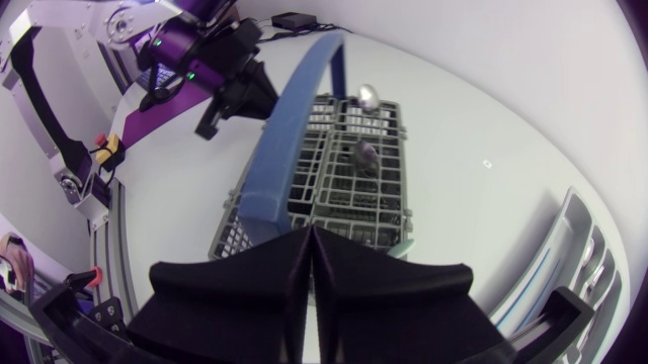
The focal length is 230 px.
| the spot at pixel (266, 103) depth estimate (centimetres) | 27.4 |
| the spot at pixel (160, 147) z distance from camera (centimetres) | 45.8 |
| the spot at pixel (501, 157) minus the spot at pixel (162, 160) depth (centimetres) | -9.3 |
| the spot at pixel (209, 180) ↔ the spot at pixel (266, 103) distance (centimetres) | 18.7 |
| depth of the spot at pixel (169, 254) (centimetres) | 28.5 |
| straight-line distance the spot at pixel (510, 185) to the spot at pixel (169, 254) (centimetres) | 57.2 |
